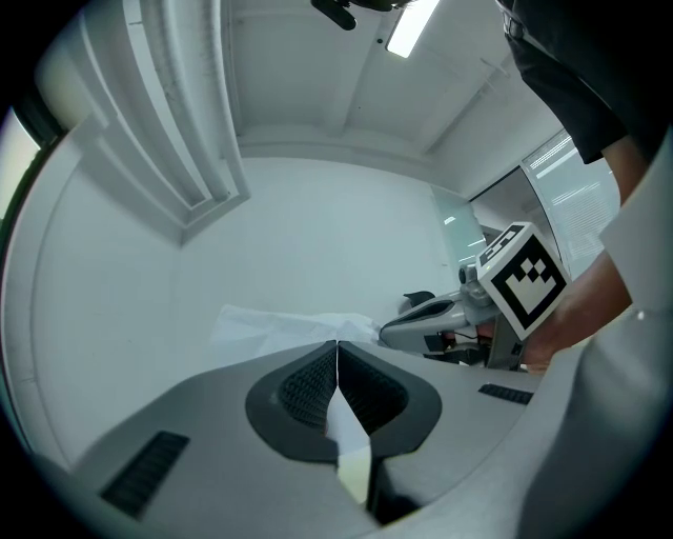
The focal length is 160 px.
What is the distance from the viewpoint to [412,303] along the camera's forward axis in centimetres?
114.5

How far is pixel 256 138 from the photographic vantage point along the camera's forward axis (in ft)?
5.00

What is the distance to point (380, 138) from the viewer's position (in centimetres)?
210.8

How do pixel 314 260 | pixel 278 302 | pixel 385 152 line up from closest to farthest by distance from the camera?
pixel 278 302
pixel 314 260
pixel 385 152

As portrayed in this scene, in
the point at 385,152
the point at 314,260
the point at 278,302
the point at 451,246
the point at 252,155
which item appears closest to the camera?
the point at 278,302

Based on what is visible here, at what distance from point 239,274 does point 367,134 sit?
8.842ft

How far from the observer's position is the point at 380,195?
160.8cm

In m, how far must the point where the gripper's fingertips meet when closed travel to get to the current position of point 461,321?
0.11

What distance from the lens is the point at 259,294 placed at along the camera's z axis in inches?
40.78

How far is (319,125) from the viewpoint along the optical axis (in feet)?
6.01

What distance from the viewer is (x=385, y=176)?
1.75m

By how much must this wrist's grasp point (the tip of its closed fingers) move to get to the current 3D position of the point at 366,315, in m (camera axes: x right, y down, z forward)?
(0.218, 0.316, 1.075)

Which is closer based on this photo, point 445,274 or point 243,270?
point 243,270

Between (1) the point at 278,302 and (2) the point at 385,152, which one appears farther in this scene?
(2) the point at 385,152

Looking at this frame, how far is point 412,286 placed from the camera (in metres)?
1.38

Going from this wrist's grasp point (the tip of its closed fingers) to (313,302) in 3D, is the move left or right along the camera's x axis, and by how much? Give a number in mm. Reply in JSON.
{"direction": "left", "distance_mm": 176}

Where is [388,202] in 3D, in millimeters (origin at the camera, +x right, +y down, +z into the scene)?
(557, -707, 1606)

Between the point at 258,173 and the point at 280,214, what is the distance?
1.860 ft

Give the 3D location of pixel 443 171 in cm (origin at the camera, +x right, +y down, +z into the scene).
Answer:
(191.9, -175.1, 229.2)

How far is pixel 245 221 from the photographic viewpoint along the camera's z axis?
1.16 meters

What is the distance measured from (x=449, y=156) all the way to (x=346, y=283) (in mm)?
2951

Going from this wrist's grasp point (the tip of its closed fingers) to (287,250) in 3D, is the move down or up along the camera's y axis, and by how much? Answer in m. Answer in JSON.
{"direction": "up", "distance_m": 0.188}

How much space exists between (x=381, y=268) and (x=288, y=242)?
2.619ft

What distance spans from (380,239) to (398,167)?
52.88 inches

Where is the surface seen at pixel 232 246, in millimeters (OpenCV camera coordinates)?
(-799, -159, 1081)

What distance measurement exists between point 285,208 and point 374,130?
210.4 centimetres
